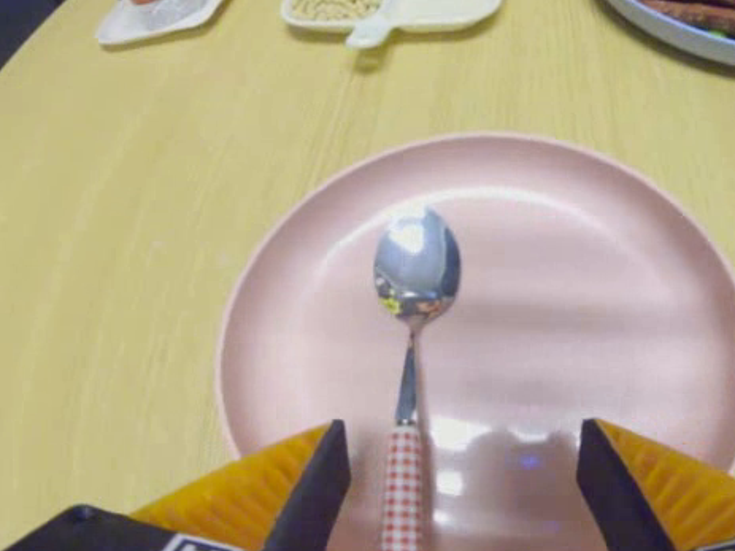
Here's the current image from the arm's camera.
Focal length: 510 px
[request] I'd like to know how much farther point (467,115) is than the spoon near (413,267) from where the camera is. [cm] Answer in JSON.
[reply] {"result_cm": 5.0}
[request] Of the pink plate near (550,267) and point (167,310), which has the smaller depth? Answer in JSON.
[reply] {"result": "pink plate near (550,267)"}
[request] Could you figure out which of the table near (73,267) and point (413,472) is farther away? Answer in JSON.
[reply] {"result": "table near (73,267)"}
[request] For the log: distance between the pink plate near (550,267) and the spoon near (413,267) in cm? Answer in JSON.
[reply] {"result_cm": 5.6}
